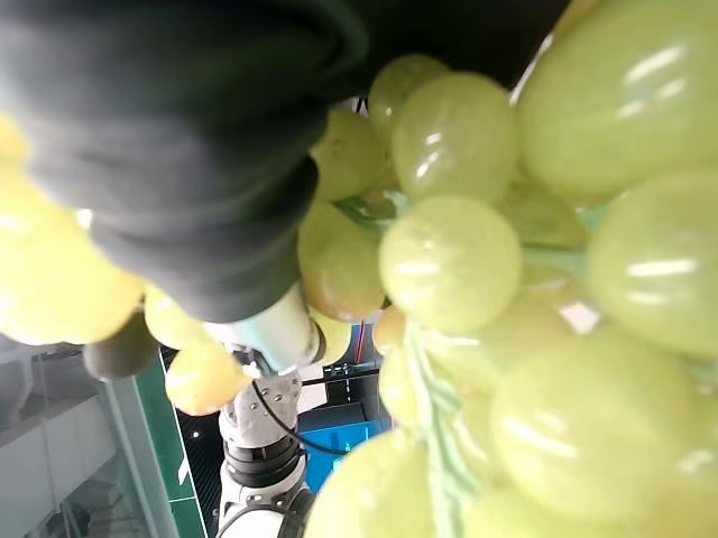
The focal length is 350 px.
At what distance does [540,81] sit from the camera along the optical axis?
0.06 metres

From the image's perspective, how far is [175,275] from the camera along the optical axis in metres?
0.07

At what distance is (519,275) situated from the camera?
0.07m

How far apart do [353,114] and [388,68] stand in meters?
0.01

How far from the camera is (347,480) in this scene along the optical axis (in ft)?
0.25

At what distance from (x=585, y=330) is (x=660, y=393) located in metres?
0.01

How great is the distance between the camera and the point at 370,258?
0.09 metres

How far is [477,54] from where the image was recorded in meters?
0.08

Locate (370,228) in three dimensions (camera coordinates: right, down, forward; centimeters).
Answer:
(0.8, -1.5, 9.3)

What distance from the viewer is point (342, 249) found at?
90 millimetres

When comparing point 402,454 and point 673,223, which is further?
point 402,454

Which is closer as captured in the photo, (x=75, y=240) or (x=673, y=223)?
(x=673, y=223)

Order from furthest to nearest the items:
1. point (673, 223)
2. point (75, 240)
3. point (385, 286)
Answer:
point (75, 240) → point (385, 286) → point (673, 223)

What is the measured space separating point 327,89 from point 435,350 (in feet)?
0.18

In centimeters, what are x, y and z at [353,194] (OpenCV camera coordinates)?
(0.3, -2.4, 9.4)

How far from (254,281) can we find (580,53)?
69mm

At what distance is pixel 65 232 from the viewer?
0.311 ft

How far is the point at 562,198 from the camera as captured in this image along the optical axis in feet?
0.23

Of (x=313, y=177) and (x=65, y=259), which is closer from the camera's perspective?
(x=313, y=177)

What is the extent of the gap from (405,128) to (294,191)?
26 mm

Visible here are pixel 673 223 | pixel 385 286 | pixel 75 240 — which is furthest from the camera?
pixel 75 240

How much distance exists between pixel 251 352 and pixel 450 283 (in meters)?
0.05

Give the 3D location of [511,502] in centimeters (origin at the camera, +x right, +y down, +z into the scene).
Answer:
(2.9, 3.8, 6.2)
